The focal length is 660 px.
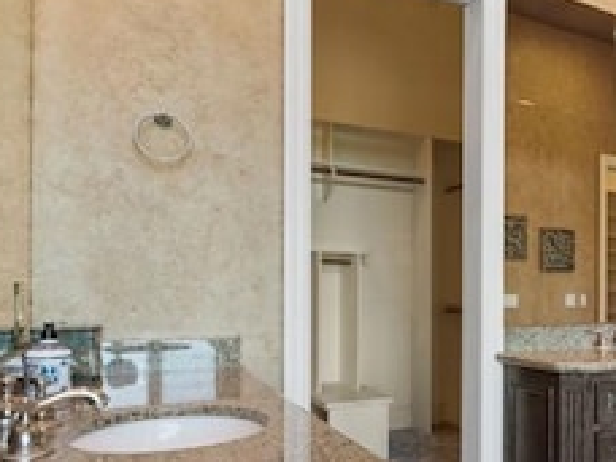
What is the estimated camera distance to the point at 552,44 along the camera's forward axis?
295cm

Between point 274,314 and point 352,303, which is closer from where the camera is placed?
point 274,314

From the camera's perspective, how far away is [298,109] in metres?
2.39

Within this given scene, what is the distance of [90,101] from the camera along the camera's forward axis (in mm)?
2230

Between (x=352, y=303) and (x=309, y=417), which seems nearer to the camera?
(x=309, y=417)

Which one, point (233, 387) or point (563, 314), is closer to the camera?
point (233, 387)

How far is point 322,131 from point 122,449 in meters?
3.79

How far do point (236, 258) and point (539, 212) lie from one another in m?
1.42

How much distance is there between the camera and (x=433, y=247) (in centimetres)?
523

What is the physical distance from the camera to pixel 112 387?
1936 millimetres

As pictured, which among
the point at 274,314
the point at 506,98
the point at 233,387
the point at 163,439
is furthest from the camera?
the point at 506,98

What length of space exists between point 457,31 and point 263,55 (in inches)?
104

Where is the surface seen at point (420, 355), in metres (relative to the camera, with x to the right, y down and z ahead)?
(0.93, 1.02, 5.31)

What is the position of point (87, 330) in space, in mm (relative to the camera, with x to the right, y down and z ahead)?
(-555, 288, 2079)

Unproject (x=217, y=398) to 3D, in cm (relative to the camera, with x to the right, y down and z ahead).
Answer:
(-20, 42, 174)

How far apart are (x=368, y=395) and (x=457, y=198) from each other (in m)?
1.68

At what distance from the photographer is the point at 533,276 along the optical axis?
113 inches

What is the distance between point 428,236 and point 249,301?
10.4ft

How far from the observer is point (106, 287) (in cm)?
219

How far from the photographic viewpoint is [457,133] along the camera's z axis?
4.90 meters

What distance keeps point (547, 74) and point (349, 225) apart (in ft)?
8.82

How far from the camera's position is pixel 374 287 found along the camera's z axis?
5.47 metres

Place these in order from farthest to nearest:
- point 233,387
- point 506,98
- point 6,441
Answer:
point 506,98
point 233,387
point 6,441
